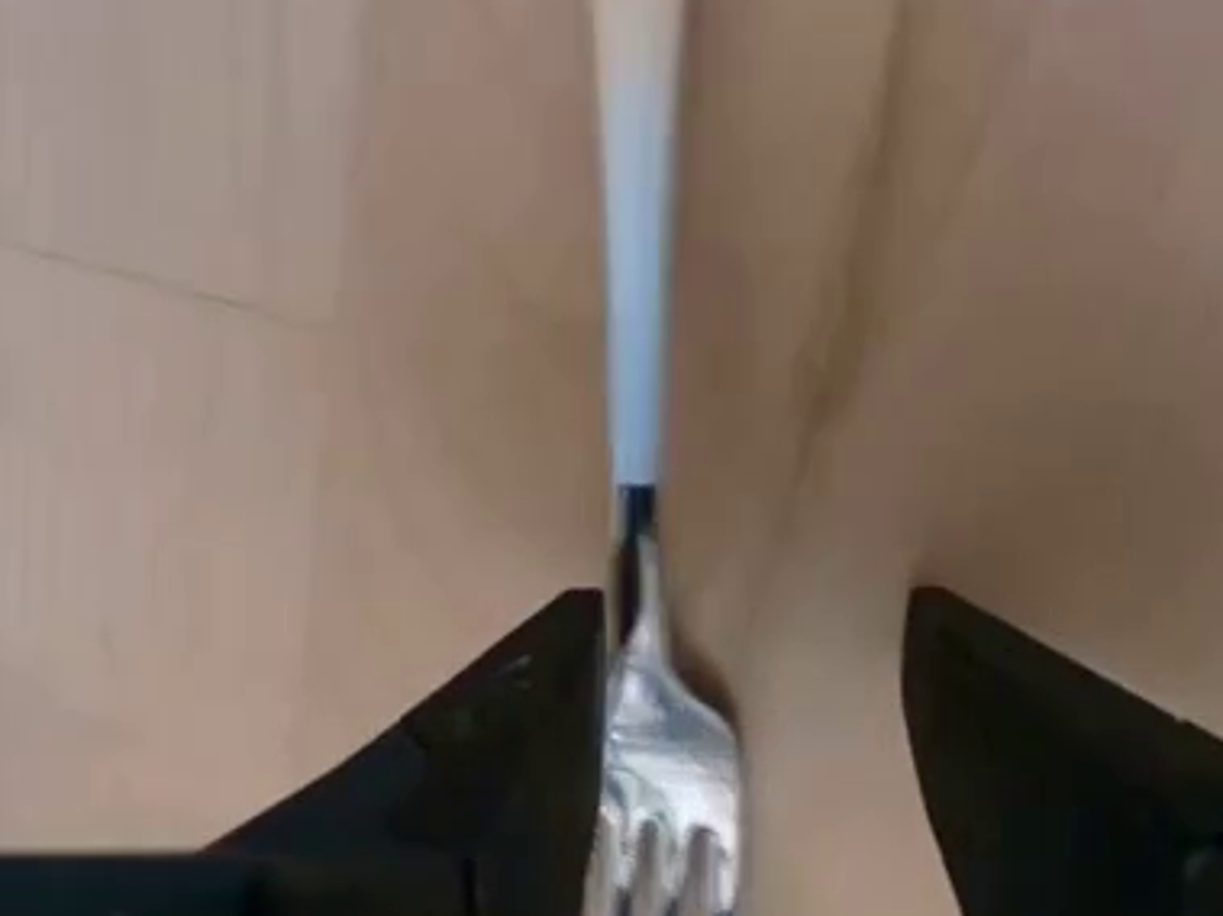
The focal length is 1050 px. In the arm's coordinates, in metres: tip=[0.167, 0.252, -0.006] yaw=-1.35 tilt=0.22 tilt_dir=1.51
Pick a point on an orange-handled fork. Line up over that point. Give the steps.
Orange-handled fork: pixel (656, 698)
Going straight down, the gripper lands at: (767, 637)
Offset right in the image ≈ -0.012 m
Offset up in the image ≈ -0.008 m
Image right, in the arm's axes = (cos(yaw), sin(yaw)) = (cos(-1.35), sin(-1.35)) = (0.219, -0.976)
Image up, in the arm's axes = (-sin(yaw), cos(yaw)) = (0.976, 0.219)
Move = offset right * image right + offset up * image up = -0.012 * (0.219, -0.976) + (-0.008) * (0.976, 0.219) = (-0.010, 0.010) m
Goal = tip + move = (0.167, 0.252) + (-0.010, 0.010) = (0.157, 0.262) m
Length of the move = sqrt((-0.010)^2 + 0.010^2) = 0.014 m
Lined up already (within 0.02 m)? 0.014 < 0.02, so yes
